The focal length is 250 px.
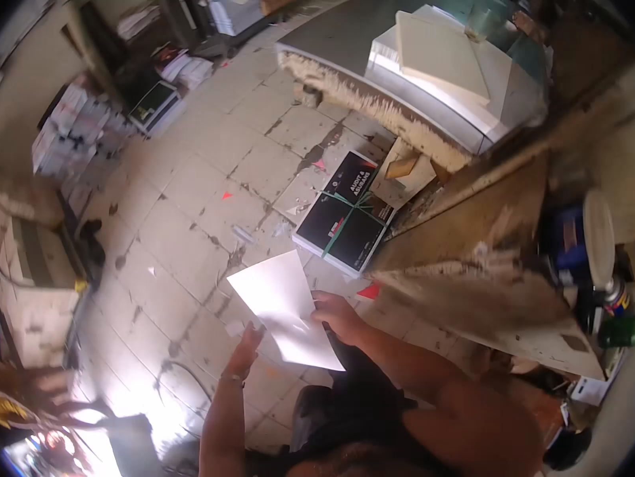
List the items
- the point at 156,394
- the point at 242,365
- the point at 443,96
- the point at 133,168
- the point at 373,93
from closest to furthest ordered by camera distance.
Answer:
the point at 443,96
the point at 373,93
the point at 242,365
the point at 156,394
the point at 133,168

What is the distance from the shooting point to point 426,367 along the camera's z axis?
373mm

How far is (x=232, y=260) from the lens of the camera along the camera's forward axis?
1086 mm

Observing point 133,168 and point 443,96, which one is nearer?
point 443,96

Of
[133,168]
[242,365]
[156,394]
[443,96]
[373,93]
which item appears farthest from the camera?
[133,168]

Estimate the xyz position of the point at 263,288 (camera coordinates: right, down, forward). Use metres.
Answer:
(-0.122, 0.112, 0.539)

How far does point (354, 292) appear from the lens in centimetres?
107.2

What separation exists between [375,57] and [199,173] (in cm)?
104.8

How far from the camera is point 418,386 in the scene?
0.364 meters

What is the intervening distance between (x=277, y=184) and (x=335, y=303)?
2.597 feet

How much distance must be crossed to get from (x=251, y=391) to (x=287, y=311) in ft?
2.320

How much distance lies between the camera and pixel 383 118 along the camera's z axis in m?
0.410

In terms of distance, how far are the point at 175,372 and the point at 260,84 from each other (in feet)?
5.289

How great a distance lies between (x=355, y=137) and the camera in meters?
1.176

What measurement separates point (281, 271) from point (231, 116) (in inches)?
41.43

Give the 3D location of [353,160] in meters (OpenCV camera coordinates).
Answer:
(0.154, -0.338, 1.020)

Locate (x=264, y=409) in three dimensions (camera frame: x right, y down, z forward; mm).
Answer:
(-243, 788, 917)

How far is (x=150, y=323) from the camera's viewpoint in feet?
3.234

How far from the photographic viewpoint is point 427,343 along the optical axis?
1009 mm

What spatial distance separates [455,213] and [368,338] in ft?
1.006

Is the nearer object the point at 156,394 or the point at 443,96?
the point at 443,96

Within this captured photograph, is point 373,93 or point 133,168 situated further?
point 133,168

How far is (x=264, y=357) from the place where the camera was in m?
0.976
